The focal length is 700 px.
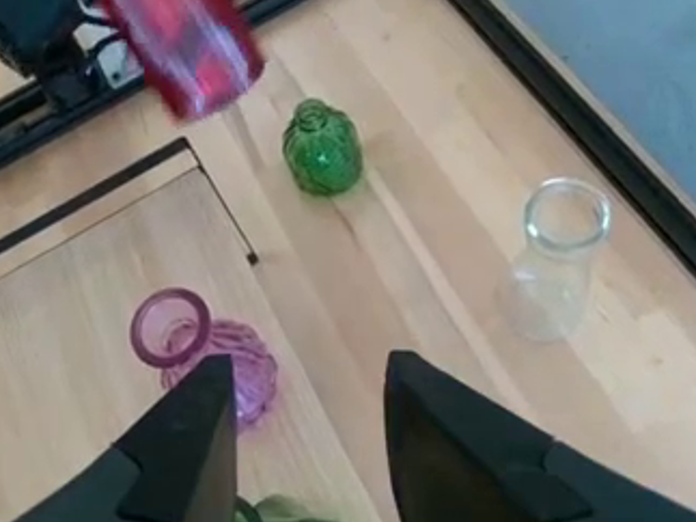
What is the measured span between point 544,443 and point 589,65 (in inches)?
69.80

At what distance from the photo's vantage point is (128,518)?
0.056 m

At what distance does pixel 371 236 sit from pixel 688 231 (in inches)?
9.07

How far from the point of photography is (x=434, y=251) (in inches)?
23.13

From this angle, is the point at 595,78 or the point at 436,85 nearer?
the point at 436,85

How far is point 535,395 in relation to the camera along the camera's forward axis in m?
0.526

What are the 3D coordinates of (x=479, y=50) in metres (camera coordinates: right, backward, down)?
(0.116, -0.670, -0.192)

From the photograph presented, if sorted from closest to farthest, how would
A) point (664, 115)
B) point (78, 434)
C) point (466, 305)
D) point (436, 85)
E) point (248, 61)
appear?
point (248, 61) → point (78, 434) → point (466, 305) → point (436, 85) → point (664, 115)

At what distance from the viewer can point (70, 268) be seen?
1.517ft

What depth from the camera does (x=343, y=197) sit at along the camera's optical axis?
62.2 centimetres

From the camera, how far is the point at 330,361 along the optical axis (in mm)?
557

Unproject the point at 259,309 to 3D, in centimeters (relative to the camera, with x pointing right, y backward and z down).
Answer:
(-5.6, -43.5, 3.0)

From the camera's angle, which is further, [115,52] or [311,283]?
[115,52]

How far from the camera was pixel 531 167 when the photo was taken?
60.8cm

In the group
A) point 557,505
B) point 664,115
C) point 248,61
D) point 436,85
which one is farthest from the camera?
point 664,115

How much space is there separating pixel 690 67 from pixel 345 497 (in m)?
1.572

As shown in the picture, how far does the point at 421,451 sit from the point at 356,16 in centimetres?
68.2

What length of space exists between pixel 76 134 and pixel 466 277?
42.6cm

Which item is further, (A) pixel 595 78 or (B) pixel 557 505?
(A) pixel 595 78

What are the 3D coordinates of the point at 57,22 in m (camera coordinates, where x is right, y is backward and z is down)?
(-0.264, -0.600, -0.218)

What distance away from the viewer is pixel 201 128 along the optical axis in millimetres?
683

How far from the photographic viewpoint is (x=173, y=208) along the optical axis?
46.7 cm

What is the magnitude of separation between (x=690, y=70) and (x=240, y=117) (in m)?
1.316
